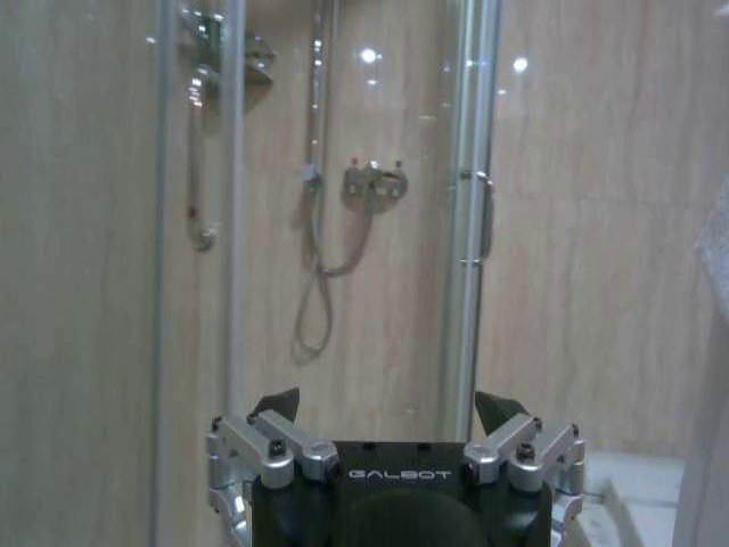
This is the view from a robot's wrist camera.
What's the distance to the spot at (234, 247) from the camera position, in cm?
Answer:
49.5 centimeters.
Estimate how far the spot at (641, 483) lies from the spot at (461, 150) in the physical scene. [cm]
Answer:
86.2 centimeters.
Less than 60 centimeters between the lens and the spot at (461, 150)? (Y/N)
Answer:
N.
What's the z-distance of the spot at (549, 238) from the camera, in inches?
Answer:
49.0 inches.
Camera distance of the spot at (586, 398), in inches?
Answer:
49.1 inches.
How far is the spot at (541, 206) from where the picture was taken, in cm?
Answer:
124.4 centimeters.
